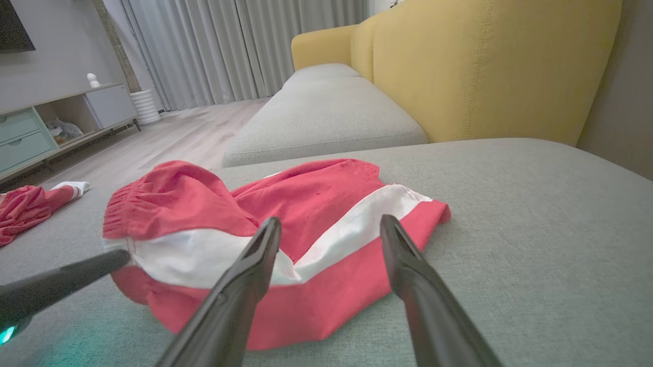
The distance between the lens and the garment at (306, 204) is 23 cm.
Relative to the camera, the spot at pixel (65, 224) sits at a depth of 34 cm.
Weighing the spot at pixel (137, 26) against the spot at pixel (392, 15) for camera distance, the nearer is the spot at pixel (392, 15).
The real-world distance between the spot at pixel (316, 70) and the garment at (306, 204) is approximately 220 cm.
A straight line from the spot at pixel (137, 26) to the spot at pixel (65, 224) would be 405 cm long.
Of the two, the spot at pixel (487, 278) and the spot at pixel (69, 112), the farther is the spot at pixel (69, 112).
